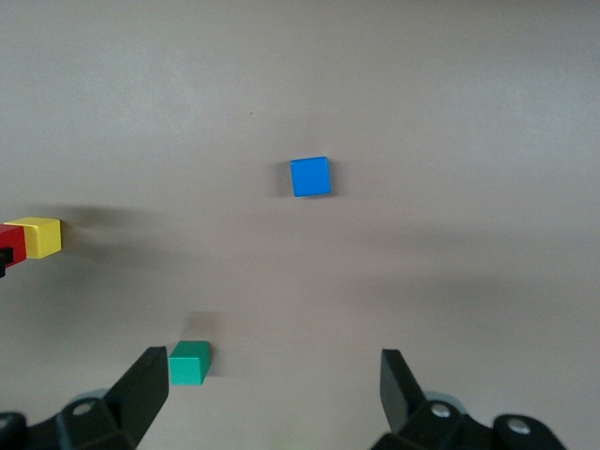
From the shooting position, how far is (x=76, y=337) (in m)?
0.602

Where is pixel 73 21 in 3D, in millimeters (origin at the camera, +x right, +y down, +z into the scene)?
(-317, -284, 497)

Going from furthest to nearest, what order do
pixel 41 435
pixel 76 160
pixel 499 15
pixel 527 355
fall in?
pixel 527 355 → pixel 76 160 → pixel 499 15 → pixel 41 435

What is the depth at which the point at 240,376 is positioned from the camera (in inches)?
24.22

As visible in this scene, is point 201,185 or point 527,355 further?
point 527,355

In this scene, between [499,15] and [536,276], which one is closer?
[499,15]

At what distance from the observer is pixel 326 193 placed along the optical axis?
0.495 meters

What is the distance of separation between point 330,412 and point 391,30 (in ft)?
2.015

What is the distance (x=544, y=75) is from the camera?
0.507 meters

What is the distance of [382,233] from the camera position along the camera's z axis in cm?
55.8

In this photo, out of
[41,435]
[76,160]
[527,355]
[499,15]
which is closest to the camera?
[41,435]

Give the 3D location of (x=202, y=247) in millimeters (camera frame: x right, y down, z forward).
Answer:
(-157, 34, 567)

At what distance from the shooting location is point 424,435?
9.5cm

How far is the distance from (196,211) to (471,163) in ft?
1.371

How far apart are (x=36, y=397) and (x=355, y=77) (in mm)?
749

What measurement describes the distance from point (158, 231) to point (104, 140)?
15.4cm

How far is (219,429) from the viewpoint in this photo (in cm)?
63.8

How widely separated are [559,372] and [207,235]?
62.6cm

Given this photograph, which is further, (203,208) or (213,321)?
(213,321)

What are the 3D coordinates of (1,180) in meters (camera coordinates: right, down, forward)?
(-0.457, -0.070, 0.545)

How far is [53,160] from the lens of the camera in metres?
0.539

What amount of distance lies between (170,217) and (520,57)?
0.558m

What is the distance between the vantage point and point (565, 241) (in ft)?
1.829
